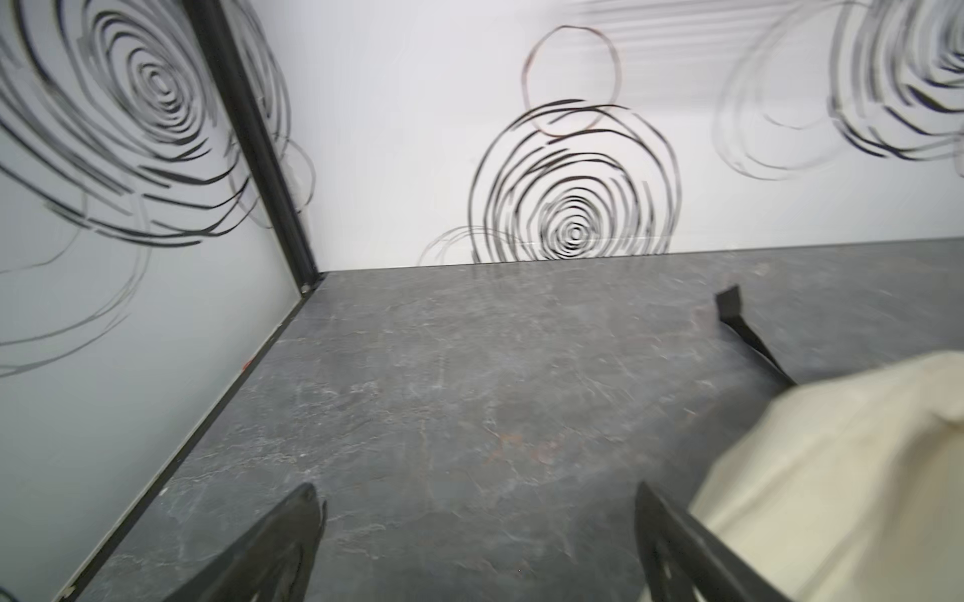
Q1. If the gripper were to line up with the black strap at x=751, y=338, would it shift left or right?
A1. Right.

Q2. How far should I advance the hand so its fingertips are level with the black strap at x=751, y=338?
A2. 223 mm.

